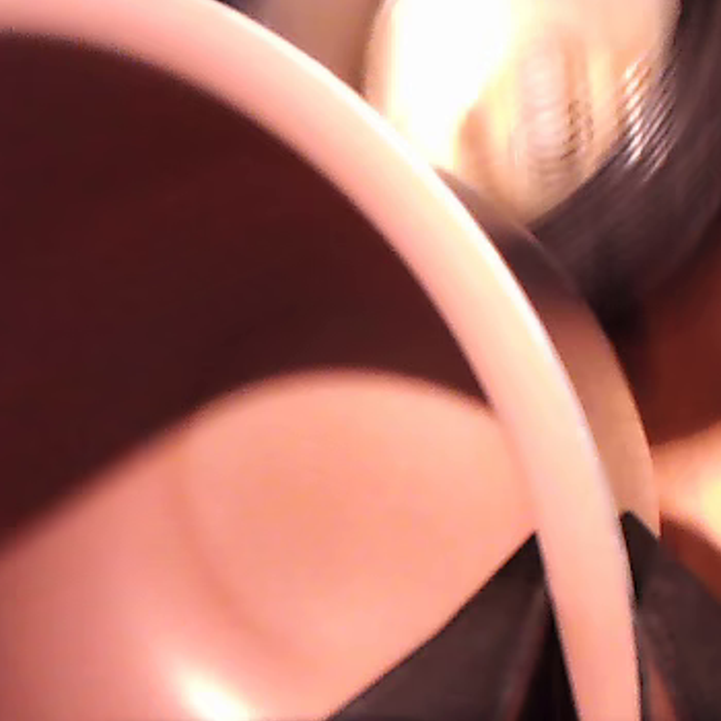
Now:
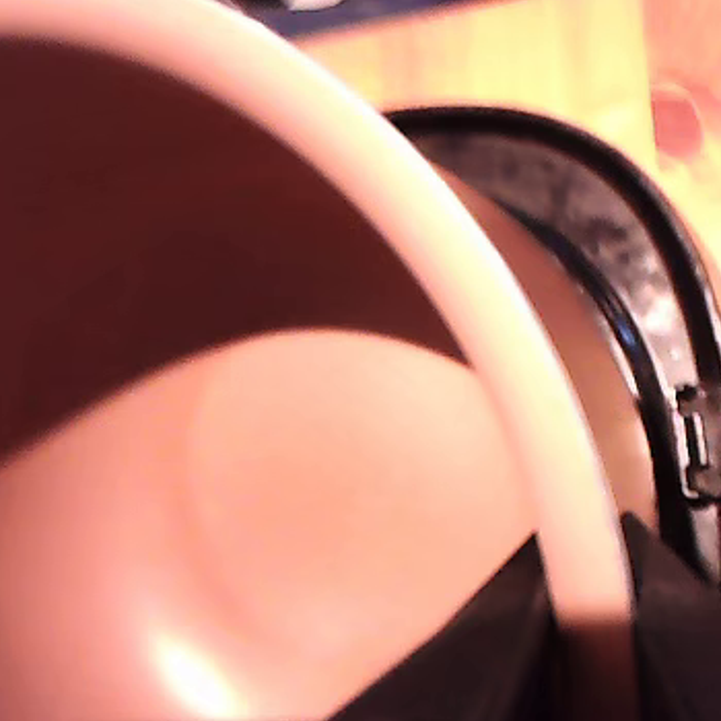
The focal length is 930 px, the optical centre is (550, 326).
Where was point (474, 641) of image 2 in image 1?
on the gripper
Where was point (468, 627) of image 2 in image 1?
on the gripper
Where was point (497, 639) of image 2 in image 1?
on the gripper
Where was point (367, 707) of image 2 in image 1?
on the gripper
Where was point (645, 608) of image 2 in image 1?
on the gripper
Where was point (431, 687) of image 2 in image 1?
on the gripper
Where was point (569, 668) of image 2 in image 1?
on the gripper
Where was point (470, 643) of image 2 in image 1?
on the gripper
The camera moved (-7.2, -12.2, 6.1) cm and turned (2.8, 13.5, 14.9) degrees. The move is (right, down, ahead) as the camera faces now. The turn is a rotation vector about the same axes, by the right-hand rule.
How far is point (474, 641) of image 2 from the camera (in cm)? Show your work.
Match in image 1: it moves with the camera, so can't triangulate
Depth by eye ≈ 9.4 cm
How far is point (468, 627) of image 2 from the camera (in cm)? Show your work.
Match in image 1: it moves with the camera, so can't triangulate
Depth by eye ≈ 9.7 cm
